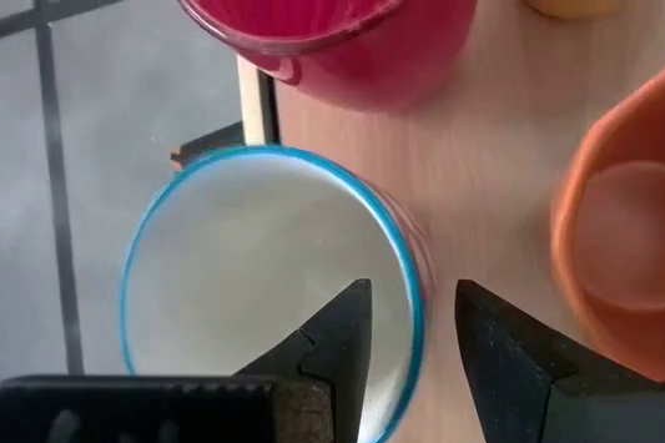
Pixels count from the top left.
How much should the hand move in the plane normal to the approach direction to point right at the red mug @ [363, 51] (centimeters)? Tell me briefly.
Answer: It's 1.5 cm left and 6.3 cm up.
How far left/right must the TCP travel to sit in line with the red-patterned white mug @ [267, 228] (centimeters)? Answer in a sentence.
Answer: Measured left/right from the fingertips, the red-patterned white mug @ [267, 228] sits 4.8 cm left.
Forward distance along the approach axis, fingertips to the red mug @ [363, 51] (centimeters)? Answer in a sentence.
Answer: Projected onto the approach axis, the distance from the fingertips to the red mug @ [363, 51] comes to 2.1 cm.
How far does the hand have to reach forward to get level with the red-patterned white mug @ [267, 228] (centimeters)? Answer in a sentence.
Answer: In the gripper's forward direction, the gap from the tips to the red-patterned white mug @ [267, 228] measures 2.8 cm.
